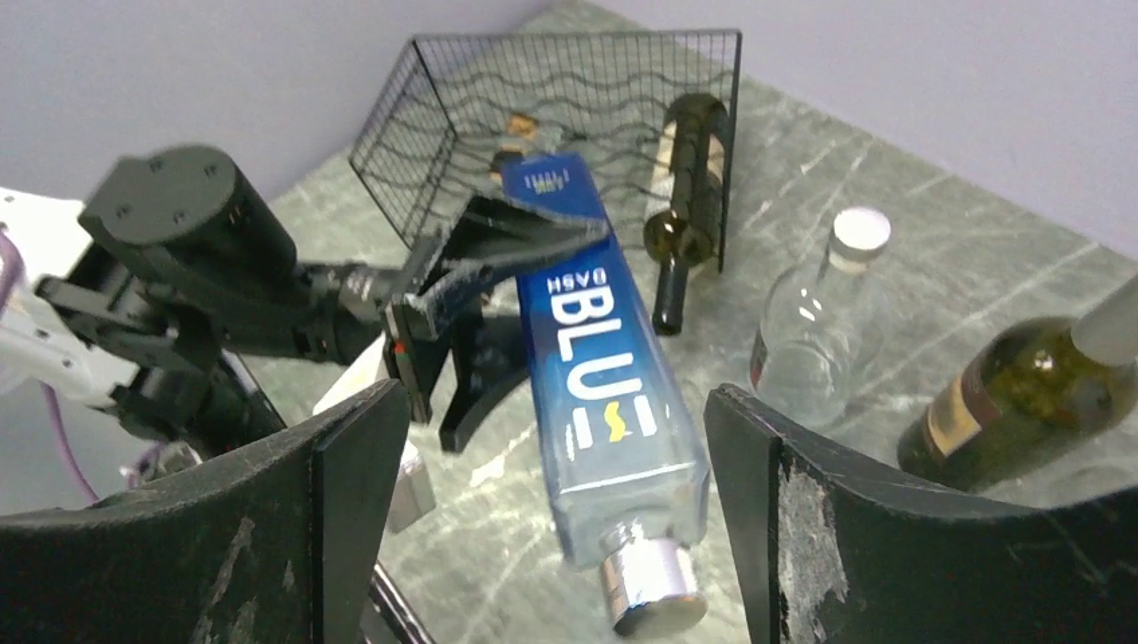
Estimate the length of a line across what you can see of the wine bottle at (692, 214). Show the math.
Actual size ≈ 7.2 cm
Edges: (649, 210), (720, 218)
Size in pixels = √((720 - 649)² + (218 - 210)²) = 71 px
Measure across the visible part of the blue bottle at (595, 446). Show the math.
Actual size ≈ 6.0 cm
Edges: (542, 461), (691, 421)
Size in pixels = √((691 - 542)² + (461 - 421)²) = 154 px
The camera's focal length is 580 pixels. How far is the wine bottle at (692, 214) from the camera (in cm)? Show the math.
Distance from the camera = focal length · actual size / size in pixels = 580 · 7.2 / 71 = 58.8 cm
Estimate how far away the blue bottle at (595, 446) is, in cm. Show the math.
Distance from the camera = focal length · actual size / size in pixels = 580 · 6.0 / 154 = 22.6 cm
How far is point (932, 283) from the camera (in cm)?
57.8
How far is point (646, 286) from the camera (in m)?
0.626
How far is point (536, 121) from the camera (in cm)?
67.1
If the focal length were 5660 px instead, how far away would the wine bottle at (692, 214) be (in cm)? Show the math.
Distance from the camera = focal length · actual size / size in pixels = 5660 · 7.2 / 71 = 574.0 cm
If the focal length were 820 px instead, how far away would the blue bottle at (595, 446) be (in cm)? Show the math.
Distance from the camera = focal length · actual size / size in pixels = 820 · 6.0 / 154 = 31.9 cm
